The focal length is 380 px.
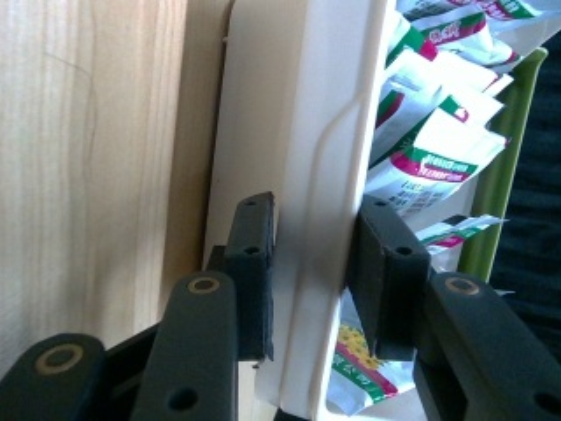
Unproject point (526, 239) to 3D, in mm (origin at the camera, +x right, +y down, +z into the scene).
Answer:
(1276, 150, 1989)

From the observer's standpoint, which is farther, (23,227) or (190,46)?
(190,46)

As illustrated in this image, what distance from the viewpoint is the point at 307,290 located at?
0.305ft

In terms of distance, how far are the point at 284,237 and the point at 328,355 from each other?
0.032 m

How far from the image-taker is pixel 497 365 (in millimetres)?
51

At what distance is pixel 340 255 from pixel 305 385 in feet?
0.114

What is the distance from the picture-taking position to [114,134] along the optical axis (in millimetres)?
87

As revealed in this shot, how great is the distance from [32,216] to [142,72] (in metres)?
0.044

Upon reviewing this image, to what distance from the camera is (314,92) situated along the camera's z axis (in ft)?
0.277

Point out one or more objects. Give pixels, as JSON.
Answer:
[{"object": "sachets", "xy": [430, 148]}]

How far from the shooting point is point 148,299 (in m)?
0.117

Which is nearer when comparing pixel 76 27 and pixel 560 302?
pixel 76 27

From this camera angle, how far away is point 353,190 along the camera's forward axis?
3.42 inches

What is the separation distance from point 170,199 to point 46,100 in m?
0.054

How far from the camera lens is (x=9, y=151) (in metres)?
0.062

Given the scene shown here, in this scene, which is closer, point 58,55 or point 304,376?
point 58,55

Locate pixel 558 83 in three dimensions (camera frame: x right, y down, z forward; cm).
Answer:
(137.0, -62.8, 189.3)

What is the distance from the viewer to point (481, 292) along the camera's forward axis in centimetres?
6.6
